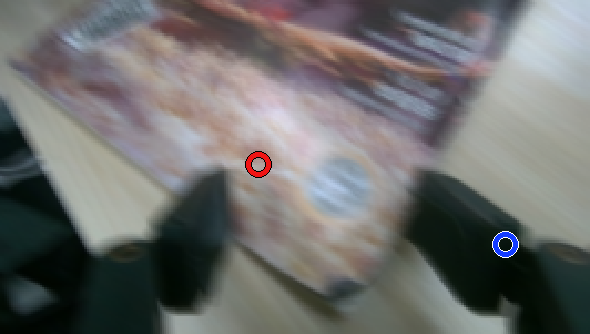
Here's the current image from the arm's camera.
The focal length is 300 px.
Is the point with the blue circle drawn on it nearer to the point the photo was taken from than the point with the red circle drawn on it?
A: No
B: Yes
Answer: B
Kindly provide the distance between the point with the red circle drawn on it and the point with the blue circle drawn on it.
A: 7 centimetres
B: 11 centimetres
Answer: A
